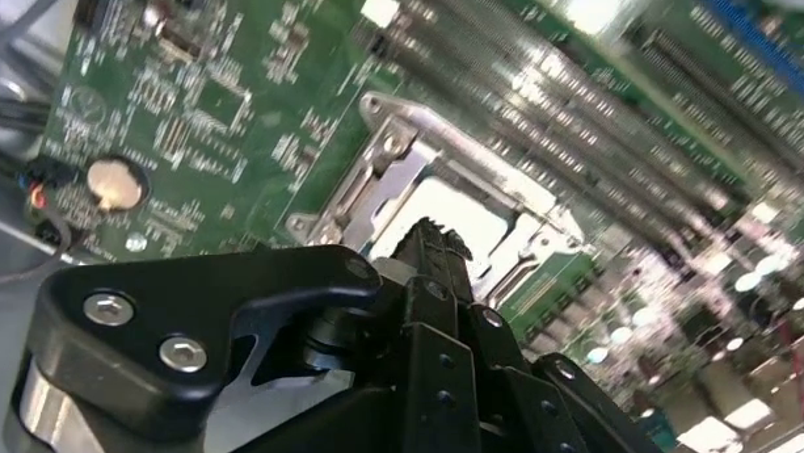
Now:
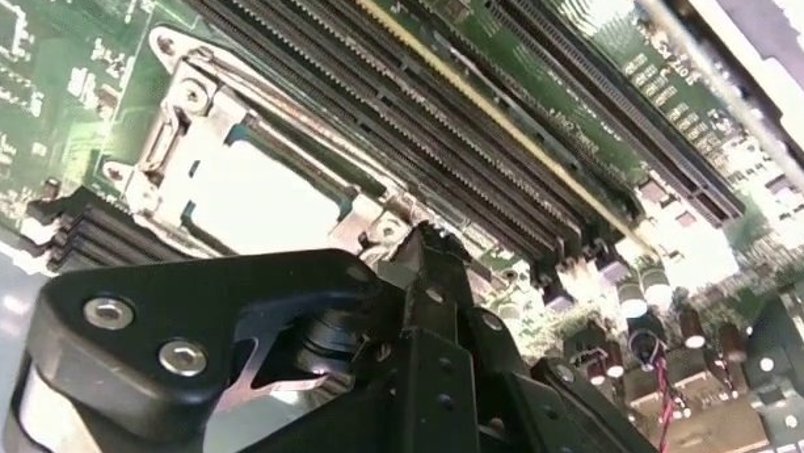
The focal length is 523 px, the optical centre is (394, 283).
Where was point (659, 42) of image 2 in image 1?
[754, 66]
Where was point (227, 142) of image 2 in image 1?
[417, 180]
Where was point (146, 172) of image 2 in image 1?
[334, 217]
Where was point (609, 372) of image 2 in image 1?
[729, 345]
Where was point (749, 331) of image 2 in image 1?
out of view
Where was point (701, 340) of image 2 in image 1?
out of view
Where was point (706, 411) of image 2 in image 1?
out of view
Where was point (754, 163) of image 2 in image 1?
out of view
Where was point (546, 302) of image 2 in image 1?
[686, 280]
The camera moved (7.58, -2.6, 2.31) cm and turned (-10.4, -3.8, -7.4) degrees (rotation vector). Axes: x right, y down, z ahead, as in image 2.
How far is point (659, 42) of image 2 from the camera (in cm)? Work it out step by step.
In image 1: (754, 66)
Lens distortion: small
Corrected for the turn = (754, 66) rotated by (10.4, 3.8, 7.4) degrees = (882, -11)
Shift in x = 882 − 659 = 223 px
Pixels from centre = 882 − 394 = 488 px
Depth = (focal length × move right − pixels from centre × move ahead) / shift = (523 × 7.58 − 488 × 2.31) / 223 = (3964.34 − 1127.28) / 223 = 2837.06 / 223 = 12.7 cm
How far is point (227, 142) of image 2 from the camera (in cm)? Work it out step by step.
In image 1: (417, 180)
Lens distortion: small
Corrected for the turn = (417, 180) rotated by (10.4, 3.8, 7.4) degrees = (474, 82)
Shift in x = 474 − 227 = 247 px
Pixels from centre = 474 − 394 = 80 px
Depth = (focal length × move right − pixels from centre × move ahead) / shift = (523 × 7.58 − 80 × 2.31) / 247 = (3964.34 − 184.8) / 247 = 3779.54 / 247 = 15.3 cm
